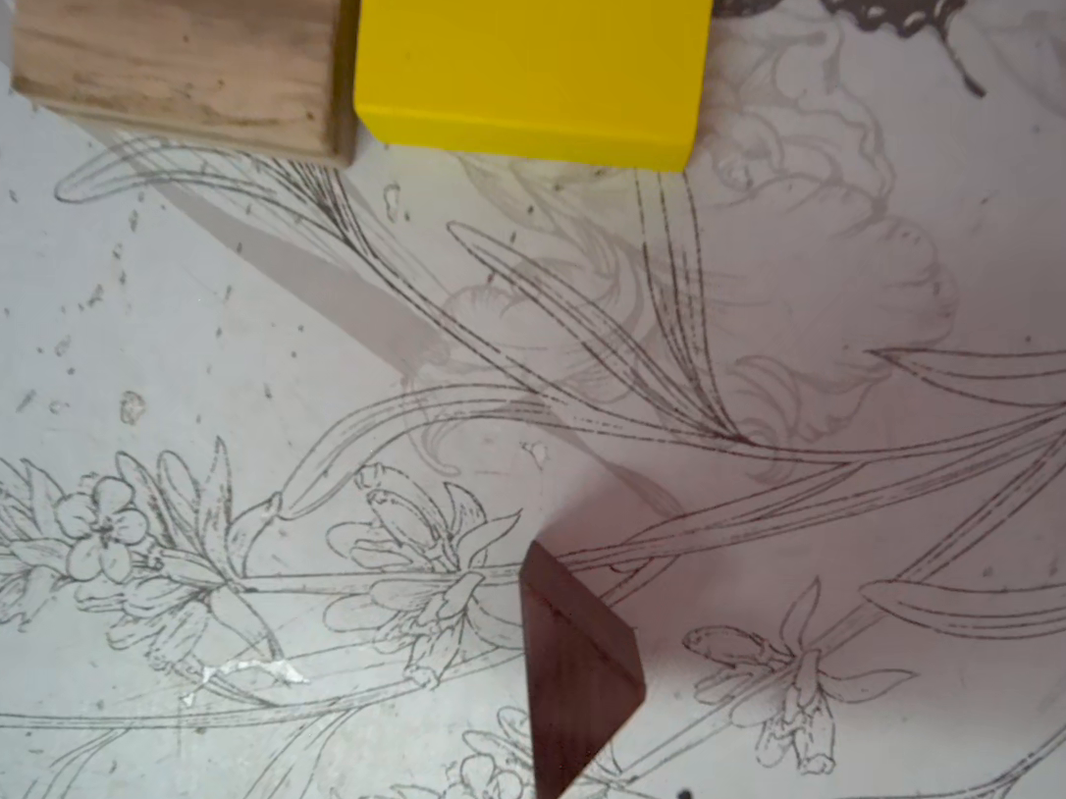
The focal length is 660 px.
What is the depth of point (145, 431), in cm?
14.4
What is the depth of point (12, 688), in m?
0.15
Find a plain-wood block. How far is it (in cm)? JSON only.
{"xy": [188, 34], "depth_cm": 11.8}
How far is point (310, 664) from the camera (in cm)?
14.8
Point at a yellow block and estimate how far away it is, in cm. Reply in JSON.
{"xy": [535, 39], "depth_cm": 11.4}
